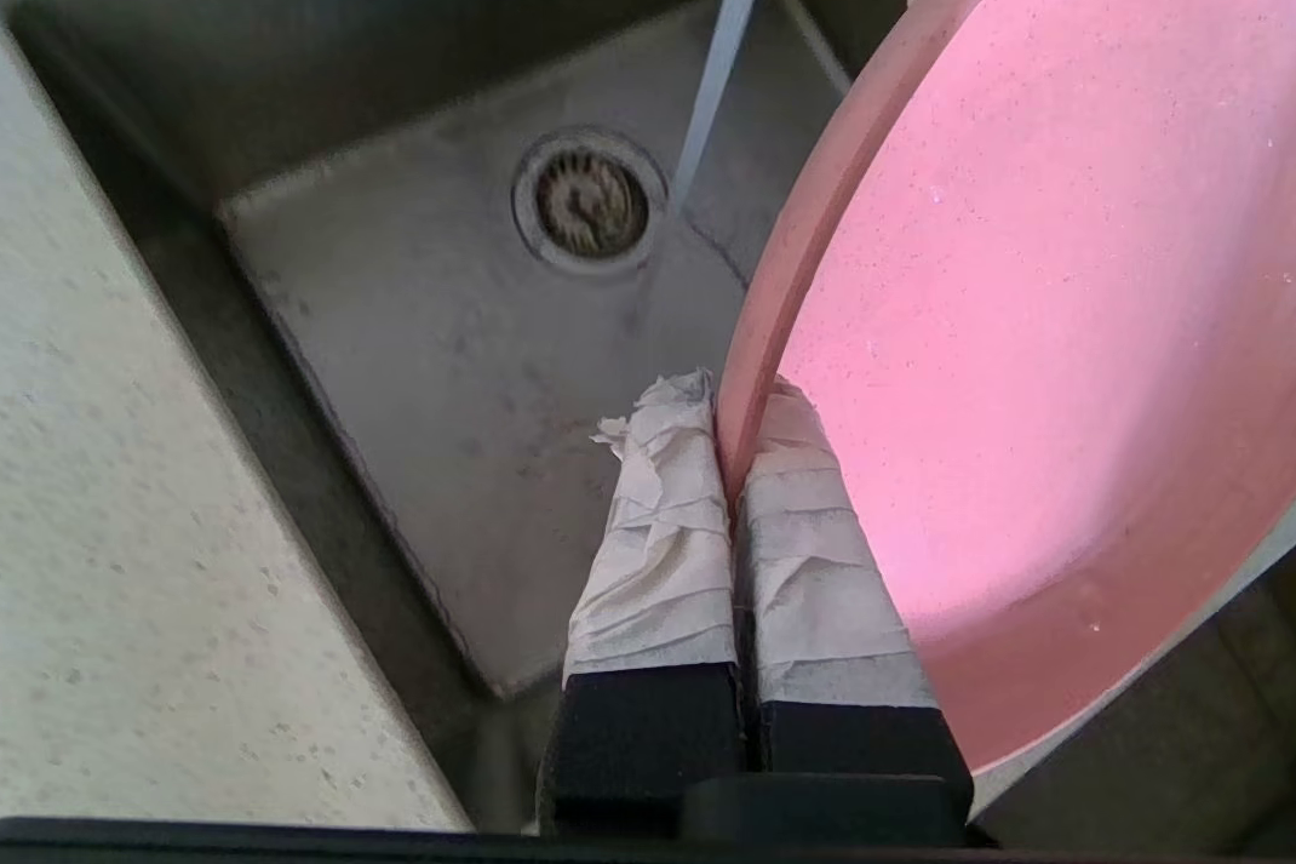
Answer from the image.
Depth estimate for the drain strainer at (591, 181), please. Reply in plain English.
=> In camera coordinates, the drain strainer at (591, 181) has a depth of 57 centimeters.
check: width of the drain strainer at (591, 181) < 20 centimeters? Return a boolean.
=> true
